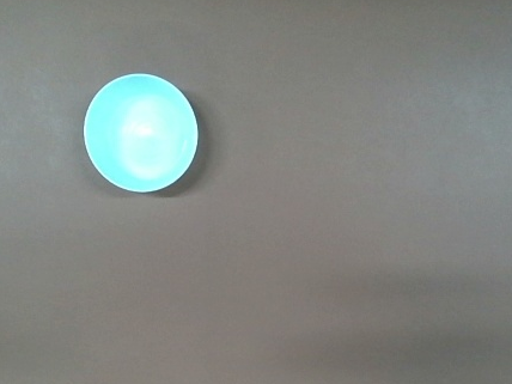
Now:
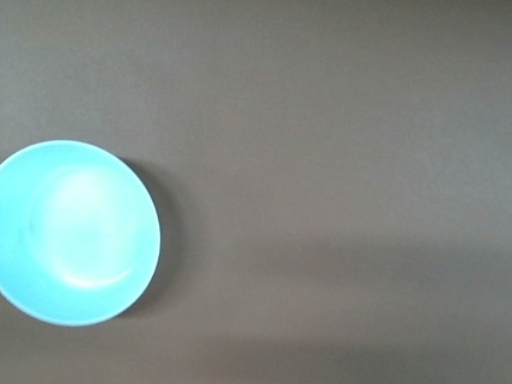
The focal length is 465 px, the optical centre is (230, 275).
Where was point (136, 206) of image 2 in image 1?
[178, 117]
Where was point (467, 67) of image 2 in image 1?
[380, 6]
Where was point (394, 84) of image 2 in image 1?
[334, 22]
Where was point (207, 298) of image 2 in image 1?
[228, 176]
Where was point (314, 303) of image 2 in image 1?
[298, 173]
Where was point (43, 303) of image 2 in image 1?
[125, 183]
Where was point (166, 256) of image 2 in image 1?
[199, 151]
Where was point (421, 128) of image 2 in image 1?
[355, 49]
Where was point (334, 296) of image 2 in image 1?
[311, 167]
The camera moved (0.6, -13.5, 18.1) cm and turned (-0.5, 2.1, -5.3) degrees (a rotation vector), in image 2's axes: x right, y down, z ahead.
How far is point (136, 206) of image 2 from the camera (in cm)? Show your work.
Same point in image 1: (178, 117)
Lens distortion: small
Corrected for the turn = (178, 117) rotated by (0.5, -2.1, 5.3) degrees = (176, 107)
Shift in y = 107 − 206 = -99 px
Pixels from centre = 107 − 275 = -168 px
Depth = (focal length × move down − pixels from centre × move ahead) ÷ shift = (465 × (-13.5) − (-168) × 18.1) ÷ (-99) = (-6277.5 − (-3040.8)) ÷ (-99) = -3236.7 ÷ (-99) = 32.7 cm
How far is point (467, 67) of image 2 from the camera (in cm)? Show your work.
Same point in image 1: (380, 6)
Lens distortion: small
Corrected for the turn = (380, 6) rotated by (0.5, -2.1, 5.3) degrees = (386, 18)
Shift in x = 386 − 467 = -81 px
Pixels from centre = 386 − 230 = 156 px
Depth = (focal length × move right − pixels from centre × move ahead) ÷ shift = (465 × 0.6 − 156 × 18.1) ÷ (-81) = (279 − 2823.6) ÷ (-81) = -2544.6 ÷ (-81) = 31.4 cm
